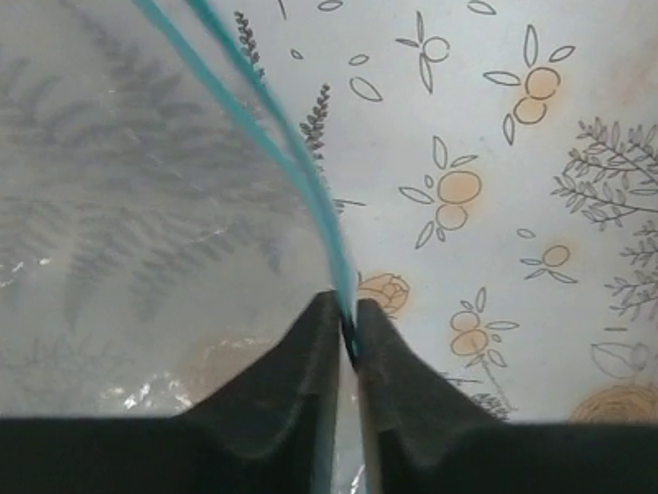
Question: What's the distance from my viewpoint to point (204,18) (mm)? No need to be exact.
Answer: 157 millimetres

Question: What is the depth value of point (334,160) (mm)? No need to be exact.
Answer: 179 millimetres

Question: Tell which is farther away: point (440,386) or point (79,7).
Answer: point (79,7)

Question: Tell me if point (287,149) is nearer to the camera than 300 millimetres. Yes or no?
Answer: yes

